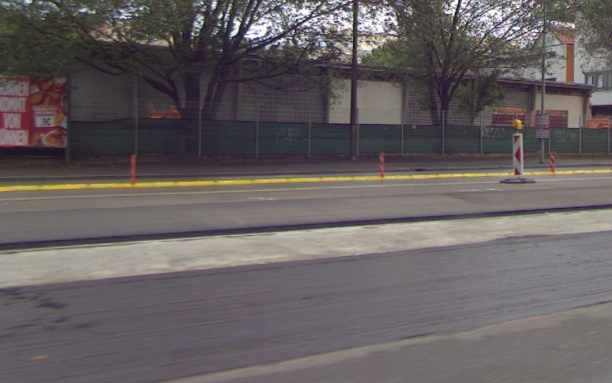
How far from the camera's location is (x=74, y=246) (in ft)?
26.4

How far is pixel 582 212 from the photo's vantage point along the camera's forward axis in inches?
449

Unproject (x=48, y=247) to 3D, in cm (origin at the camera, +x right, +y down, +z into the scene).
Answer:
(-296, 61, 809)

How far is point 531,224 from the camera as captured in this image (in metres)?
10.3

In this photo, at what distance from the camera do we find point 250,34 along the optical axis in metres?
29.5

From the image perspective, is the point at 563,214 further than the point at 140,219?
Yes

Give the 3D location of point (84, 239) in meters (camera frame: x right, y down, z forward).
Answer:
(-2.66, 0.54, 8.38)

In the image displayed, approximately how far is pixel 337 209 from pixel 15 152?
57.5 feet

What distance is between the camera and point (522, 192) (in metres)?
13.2

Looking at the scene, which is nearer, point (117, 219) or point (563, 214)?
point (117, 219)

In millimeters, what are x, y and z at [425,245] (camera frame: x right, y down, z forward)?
(1497, 644, 8414)

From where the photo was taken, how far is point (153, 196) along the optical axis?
1183 cm

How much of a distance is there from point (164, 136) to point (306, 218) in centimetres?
1797

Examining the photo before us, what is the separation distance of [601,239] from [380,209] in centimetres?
336

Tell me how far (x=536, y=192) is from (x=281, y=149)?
17188 millimetres

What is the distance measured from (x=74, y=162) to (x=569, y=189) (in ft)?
56.8

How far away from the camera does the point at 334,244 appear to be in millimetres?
8505

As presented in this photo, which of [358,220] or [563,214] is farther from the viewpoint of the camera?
[563,214]

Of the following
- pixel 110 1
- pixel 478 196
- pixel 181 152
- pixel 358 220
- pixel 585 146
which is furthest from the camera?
pixel 585 146

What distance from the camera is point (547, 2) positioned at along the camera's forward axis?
113 ft

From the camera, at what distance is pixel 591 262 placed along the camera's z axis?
24.4 feet

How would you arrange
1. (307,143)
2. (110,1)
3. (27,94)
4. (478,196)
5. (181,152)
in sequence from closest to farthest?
(478,196) → (110,1) → (27,94) → (181,152) → (307,143)

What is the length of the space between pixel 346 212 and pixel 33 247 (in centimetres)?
445
